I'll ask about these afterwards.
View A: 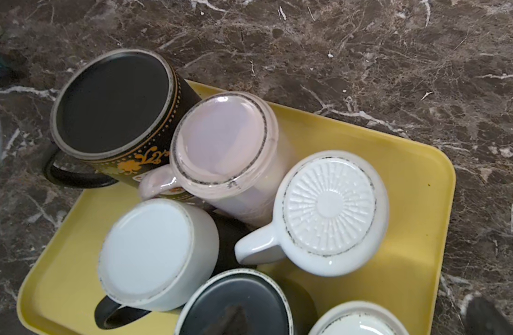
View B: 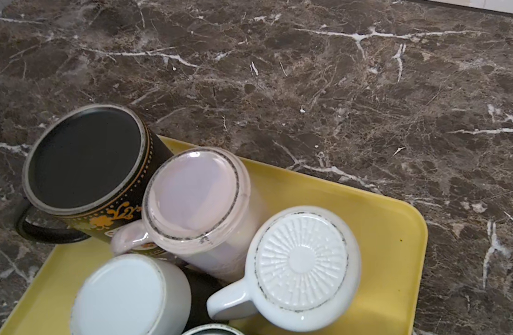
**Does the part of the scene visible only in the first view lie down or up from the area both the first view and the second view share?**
down

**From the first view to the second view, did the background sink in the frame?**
yes

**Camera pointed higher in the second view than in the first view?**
yes

